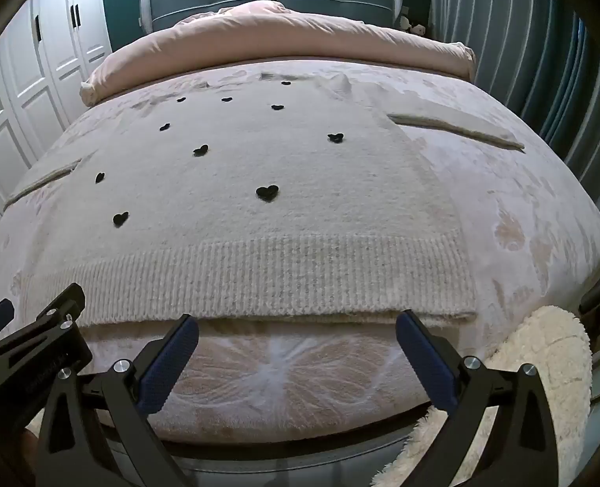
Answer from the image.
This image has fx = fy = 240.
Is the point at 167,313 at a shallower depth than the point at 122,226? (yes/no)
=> Yes
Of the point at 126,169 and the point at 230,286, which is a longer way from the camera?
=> point at 126,169
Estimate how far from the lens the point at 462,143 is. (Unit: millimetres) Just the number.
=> 322
